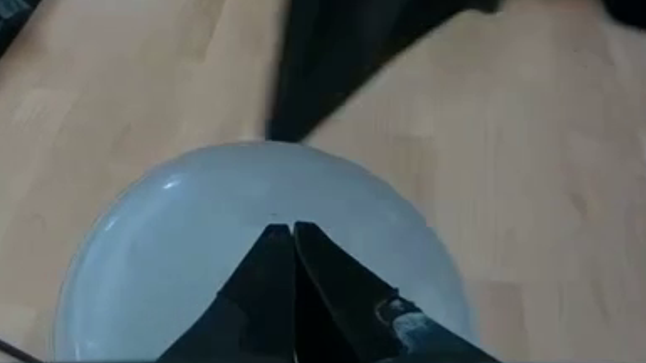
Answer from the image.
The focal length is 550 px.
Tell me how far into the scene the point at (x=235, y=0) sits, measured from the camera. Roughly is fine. 397 mm.
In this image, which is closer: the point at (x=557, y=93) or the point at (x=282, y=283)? The point at (x=282, y=283).
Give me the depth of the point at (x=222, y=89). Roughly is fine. 351 mm.
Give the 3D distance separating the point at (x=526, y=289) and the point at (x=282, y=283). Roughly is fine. 240 mm.
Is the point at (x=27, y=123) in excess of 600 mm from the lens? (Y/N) N.
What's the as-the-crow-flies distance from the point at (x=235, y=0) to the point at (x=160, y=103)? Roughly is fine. 108 mm.
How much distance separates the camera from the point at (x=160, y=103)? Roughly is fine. 343 mm.
